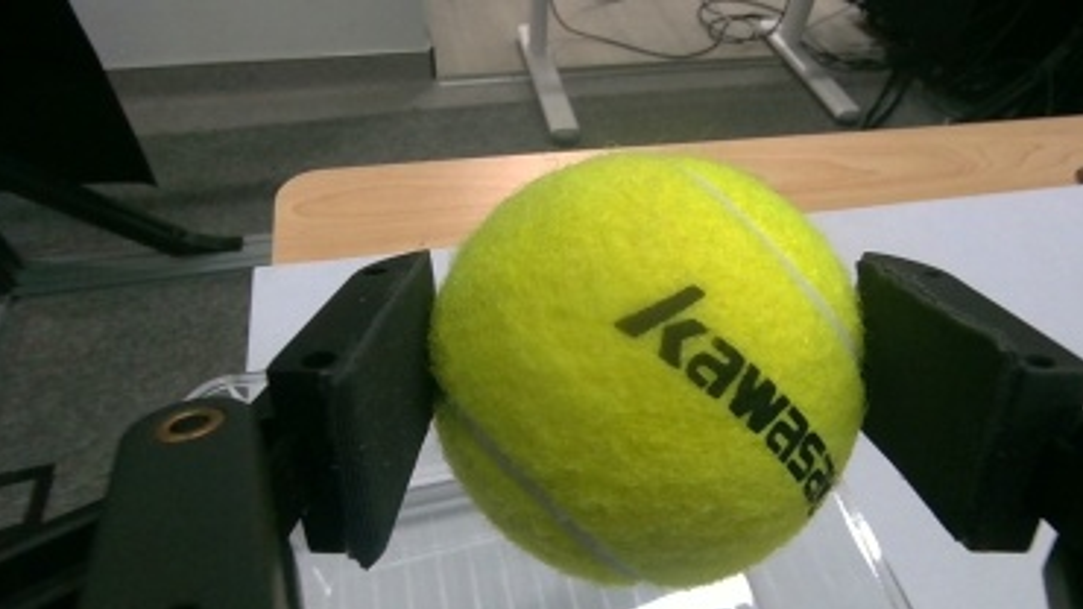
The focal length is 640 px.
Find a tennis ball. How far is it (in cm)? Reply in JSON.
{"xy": [648, 320], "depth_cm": 6.7}
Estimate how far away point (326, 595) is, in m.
0.203
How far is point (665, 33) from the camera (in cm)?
198.0
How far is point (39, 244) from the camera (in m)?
1.165
